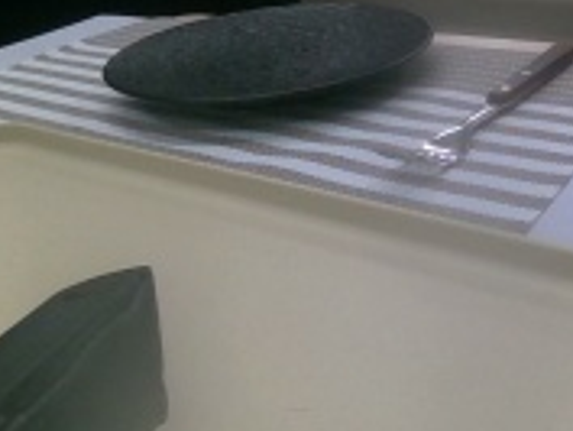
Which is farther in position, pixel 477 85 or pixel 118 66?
pixel 118 66

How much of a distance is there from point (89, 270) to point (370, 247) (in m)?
0.11

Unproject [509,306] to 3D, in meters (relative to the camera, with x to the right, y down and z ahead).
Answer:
(0.072, 0.029, 0.219)

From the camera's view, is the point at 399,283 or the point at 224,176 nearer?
the point at 399,283

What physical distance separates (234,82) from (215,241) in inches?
7.47

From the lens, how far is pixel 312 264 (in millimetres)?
262

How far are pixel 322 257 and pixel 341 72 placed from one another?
0.20 meters

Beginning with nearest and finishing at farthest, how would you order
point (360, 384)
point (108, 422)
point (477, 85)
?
point (108, 422) < point (360, 384) < point (477, 85)

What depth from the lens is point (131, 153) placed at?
1.187 ft

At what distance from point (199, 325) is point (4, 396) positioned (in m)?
0.18

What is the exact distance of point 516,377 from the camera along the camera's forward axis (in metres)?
0.19

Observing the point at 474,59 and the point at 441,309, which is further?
the point at 474,59

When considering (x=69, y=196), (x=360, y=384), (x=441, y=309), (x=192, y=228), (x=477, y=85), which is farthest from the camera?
(x=477, y=85)

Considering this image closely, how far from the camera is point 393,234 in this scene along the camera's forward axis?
0.27 metres

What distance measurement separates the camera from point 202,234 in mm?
296

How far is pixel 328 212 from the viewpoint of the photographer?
11.30 inches

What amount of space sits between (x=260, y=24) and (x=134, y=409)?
1.601ft

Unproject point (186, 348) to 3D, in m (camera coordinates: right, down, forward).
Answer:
(-0.031, 0.043, 0.233)

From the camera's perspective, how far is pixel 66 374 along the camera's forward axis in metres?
0.07

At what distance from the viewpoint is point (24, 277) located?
11.45 inches

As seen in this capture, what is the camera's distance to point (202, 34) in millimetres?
534

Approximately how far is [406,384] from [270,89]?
265 millimetres

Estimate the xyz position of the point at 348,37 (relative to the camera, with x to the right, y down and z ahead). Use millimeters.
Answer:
(44, -124, 497)
